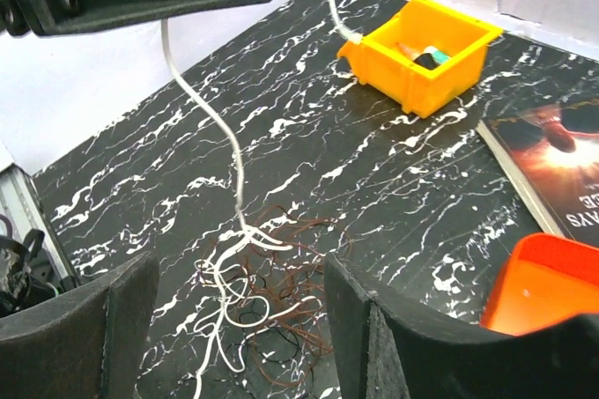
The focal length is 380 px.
Q: Determine the left-right offset of the orange tray at (562, 279) from the fingertips. Answer in cm. Round it. Answer in a sentence.
A: In the left-right direction, the orange tray at (562, 279) is displaced from the claw by 30 cm right.
Q: depth of the orange tray at (562, 279)
Answer in cm. Round it. Answer in a sentence.
A: The camera depth at the orange tray at (562, 279) is 36 cm.
